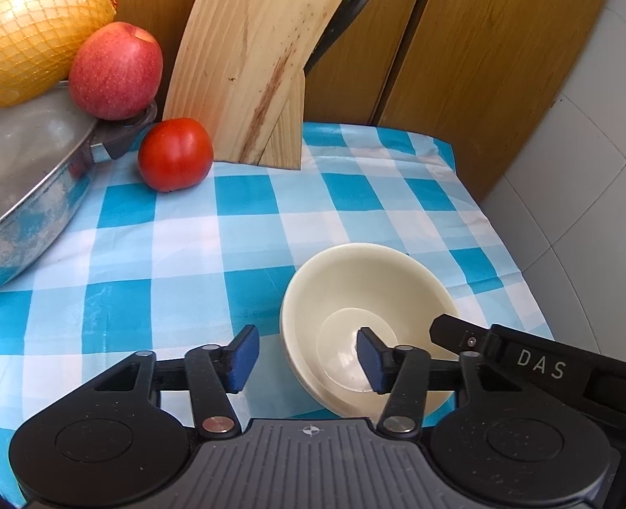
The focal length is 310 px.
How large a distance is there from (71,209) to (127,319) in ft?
0.342

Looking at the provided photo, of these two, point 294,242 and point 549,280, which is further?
point 549,280

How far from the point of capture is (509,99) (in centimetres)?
39.4

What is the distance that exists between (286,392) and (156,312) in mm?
102

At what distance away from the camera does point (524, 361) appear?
0.285 ft

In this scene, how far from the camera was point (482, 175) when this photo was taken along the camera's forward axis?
1.832 feet

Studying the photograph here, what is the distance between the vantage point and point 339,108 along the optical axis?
1.235 feet

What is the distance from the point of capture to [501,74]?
0.350 meters

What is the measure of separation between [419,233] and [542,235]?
16.17 inches

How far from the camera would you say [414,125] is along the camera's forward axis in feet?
1.376

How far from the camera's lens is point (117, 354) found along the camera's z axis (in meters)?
0.164

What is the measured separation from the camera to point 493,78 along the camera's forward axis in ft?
1.172

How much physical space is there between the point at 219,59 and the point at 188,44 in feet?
0.104

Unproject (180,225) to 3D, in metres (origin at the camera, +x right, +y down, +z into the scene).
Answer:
(-0.110, -0.025, 0.238)

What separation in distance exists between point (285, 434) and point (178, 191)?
0.254 meters

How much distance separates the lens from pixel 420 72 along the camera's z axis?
341 millimetres

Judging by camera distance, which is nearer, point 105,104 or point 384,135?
point 105,104

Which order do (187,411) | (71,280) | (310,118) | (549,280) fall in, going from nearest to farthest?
(187,411) → (71,280) → (310,118) → (549,280)

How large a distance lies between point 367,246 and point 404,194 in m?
0.178

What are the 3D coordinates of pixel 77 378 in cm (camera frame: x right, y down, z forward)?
(-15.4, 8.0, 14.4)

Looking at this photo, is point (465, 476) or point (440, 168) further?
point (440, 168)

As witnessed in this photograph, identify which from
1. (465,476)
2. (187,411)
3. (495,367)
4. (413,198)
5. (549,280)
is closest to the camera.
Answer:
(465,476)

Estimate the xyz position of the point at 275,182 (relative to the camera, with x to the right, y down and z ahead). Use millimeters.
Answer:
(-36, -71, 295)
